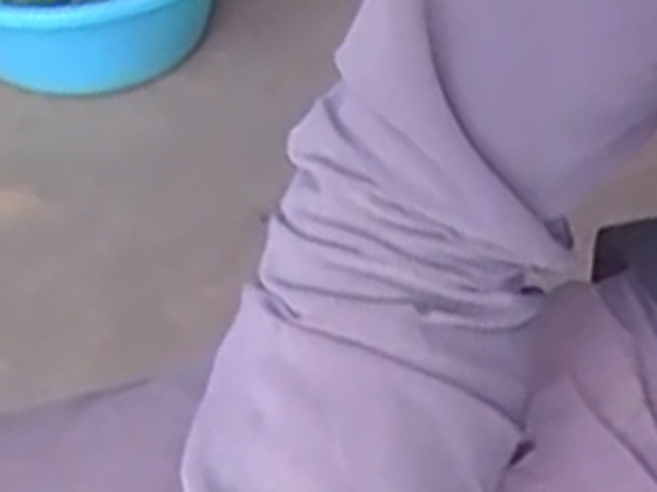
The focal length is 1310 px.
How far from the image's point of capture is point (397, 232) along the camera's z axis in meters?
0.400

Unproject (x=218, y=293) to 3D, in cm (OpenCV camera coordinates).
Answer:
(-10.2, 4.5, 120.7)

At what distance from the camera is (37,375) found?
1128 mm

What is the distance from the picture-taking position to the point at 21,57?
128.6 centimetres

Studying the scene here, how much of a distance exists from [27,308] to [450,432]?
2.741 feet

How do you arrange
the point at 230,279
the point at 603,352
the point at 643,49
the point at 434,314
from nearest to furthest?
the point at 643,49 < the point at 434,314 < the point at 603,352 < the point at 230,279

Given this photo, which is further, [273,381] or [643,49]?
[273,381]

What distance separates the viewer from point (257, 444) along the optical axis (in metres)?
0.385

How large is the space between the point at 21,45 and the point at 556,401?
0.931 m

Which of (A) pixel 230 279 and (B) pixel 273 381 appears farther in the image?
(A) pixel 230 279

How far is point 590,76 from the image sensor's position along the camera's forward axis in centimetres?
35.4

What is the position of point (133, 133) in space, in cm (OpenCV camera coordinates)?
(-20.0, -11.5, 133.7)

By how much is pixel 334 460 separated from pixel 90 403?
10.7 cm

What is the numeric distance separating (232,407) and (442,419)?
0.065m

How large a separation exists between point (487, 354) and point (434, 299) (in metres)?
0.026

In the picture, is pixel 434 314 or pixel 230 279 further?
pixel 230 279

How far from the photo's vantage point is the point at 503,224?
38.3 centimetres

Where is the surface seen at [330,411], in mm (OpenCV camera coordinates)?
(1, 48, 376)

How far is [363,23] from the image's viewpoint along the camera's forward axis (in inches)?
15.82

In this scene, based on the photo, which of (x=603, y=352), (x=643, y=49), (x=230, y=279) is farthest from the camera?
(x=230, y=279)

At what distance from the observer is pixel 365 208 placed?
39.9 cm

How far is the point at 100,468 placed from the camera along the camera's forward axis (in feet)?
1.351
